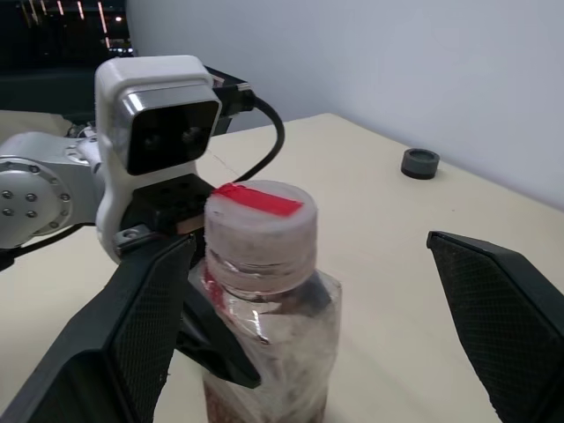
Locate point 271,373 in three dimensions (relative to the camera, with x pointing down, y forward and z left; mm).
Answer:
(59, 127, 2)

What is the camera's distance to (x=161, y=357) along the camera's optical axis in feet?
0.25

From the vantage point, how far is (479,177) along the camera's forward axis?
2.057 ft

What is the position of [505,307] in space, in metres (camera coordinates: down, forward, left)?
(0.019, 0.069, -0.046)

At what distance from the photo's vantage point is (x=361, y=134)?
0.78 metres

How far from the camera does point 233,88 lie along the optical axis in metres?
0.18

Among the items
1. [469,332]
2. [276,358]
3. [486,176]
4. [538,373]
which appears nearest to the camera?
[538,373]

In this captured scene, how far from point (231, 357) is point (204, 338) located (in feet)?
0.04

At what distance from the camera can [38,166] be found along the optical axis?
0.21 metres

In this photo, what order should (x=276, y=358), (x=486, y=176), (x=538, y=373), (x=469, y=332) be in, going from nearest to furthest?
(x=538, y=373), (x=469, y=332), (x=276, y=358), (x=486, y=176)

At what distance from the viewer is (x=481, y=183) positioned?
60.8 centimetres

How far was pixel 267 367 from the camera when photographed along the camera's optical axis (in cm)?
12.5

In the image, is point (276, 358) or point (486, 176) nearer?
point (276, 358)

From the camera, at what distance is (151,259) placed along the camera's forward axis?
7.7 centimetres

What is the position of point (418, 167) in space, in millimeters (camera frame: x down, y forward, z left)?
(-80, 611, -250)

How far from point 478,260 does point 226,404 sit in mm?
147

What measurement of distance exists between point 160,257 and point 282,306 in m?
0.06

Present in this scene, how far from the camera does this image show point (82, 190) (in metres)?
0.23

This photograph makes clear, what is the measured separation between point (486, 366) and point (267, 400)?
0.315ft

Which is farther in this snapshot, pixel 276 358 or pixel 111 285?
pixel 276 358

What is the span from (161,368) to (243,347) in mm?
52

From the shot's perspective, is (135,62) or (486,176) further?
(486,176)

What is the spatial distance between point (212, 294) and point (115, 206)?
0.08m
